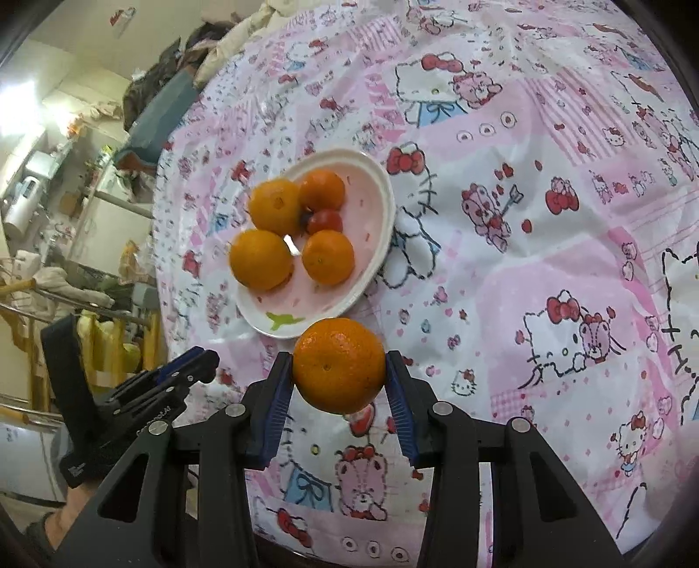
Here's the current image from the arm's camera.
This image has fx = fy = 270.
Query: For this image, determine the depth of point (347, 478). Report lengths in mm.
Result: 170 millimetres.
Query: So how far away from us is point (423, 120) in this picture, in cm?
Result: 21.3 centimetres.
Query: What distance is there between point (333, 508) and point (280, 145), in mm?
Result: 410 millimetres.
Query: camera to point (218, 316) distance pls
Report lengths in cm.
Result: 31.9 centimetres.
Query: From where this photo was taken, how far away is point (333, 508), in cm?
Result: 16.2 centimetres.
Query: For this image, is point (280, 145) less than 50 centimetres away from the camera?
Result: Yes.
